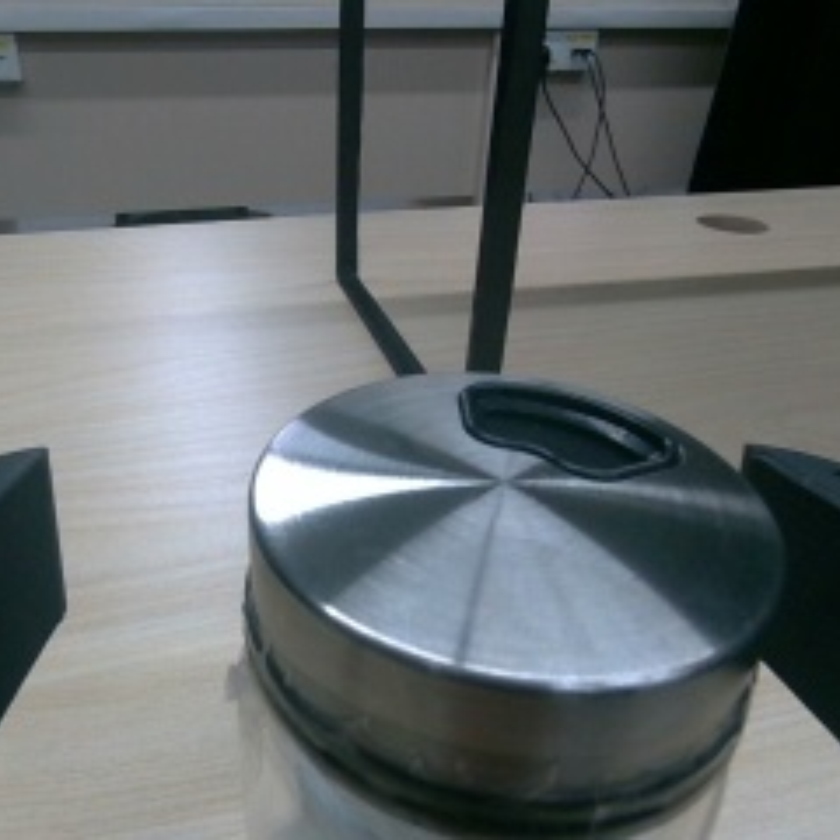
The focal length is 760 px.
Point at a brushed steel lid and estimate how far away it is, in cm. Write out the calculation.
Pixel: (498, 561)
Edges: (243, 603), (778, 603)
Span in the image = 778 - 243 = 535 px
True span ≈ 5.2 cm
Depth = focal length * true span / span in the image = 760 * 5.2 / 535 = 7.4 cm
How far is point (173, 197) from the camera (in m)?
1.626
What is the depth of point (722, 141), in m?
1.497
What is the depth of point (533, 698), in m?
0.065
